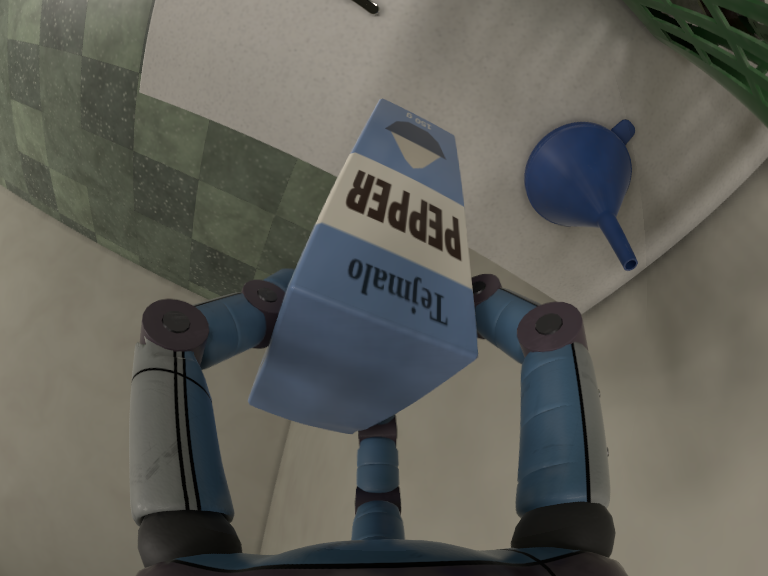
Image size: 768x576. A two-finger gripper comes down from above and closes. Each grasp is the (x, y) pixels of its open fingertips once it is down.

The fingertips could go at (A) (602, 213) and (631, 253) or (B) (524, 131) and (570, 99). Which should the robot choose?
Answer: A

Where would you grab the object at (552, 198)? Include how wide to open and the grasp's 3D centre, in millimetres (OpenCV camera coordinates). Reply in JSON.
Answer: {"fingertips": [[583, 240], [640, 212]], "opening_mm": 51, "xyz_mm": [168, -45, 205]}

